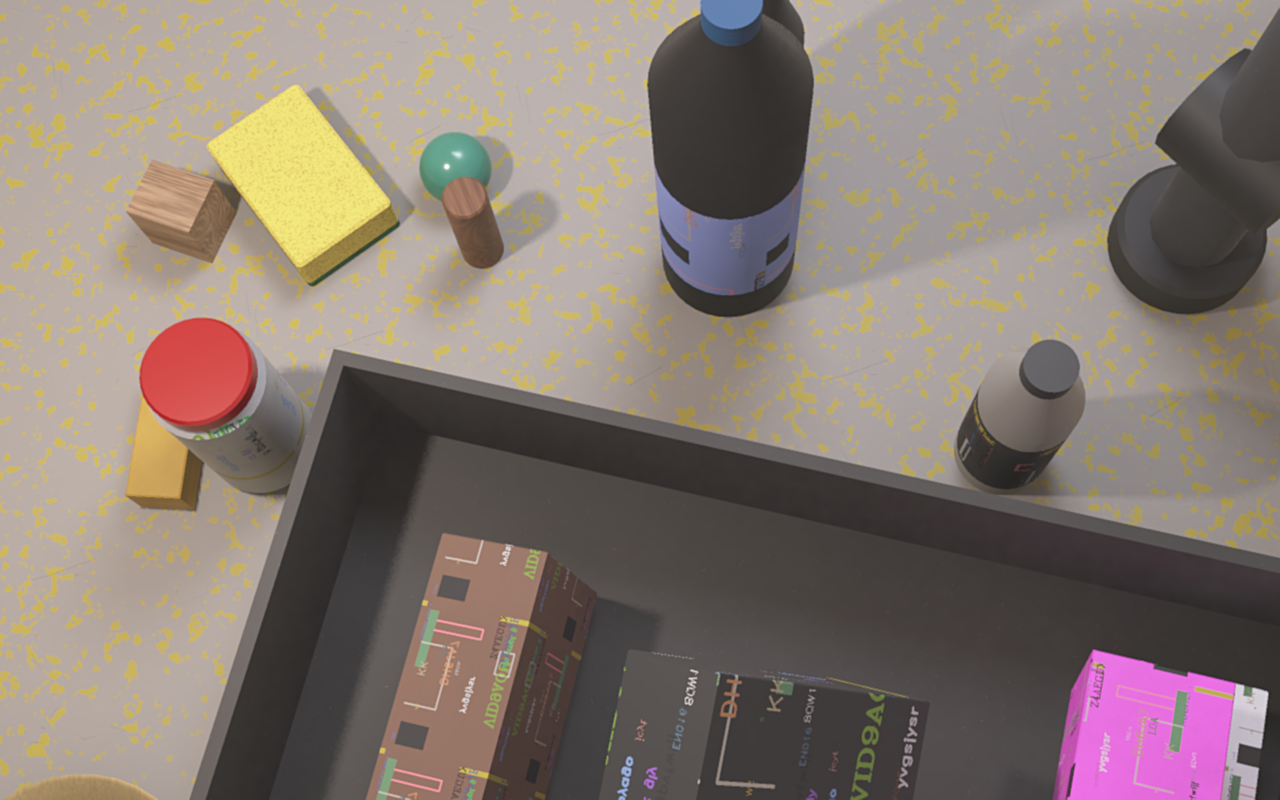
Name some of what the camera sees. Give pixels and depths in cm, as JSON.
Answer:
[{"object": "jar", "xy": [225, 403], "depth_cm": 88.6}, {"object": "bottle", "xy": [729, 155], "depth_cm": 82.2}]

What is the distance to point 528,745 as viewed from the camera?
0.901 meters

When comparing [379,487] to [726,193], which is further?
[379,487]

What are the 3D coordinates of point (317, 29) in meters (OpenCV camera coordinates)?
(-0.229, -0.263, 1.126)

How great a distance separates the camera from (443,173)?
1.037 meters

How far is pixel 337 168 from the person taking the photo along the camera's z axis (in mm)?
1050

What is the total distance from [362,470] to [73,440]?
200 mm

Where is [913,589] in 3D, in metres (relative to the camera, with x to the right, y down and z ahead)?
(0.169, 0.117, 0.980)

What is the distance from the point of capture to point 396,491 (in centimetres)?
101.5

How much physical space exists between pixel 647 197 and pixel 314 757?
423 millimetres

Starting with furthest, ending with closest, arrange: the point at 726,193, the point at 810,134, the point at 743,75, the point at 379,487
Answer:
the point at 810,134, the point at 379,487, the point at 726,193, the point at 743,75

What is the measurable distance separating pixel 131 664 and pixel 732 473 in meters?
0.396

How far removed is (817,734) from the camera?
74.7 centimetres

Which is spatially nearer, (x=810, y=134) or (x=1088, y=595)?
(x=1088, y=595)

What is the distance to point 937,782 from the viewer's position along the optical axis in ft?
3.097

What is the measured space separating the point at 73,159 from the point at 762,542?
1.796 feet

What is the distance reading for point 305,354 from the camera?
105.0 cm

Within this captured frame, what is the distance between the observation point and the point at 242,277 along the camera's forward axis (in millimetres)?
1069
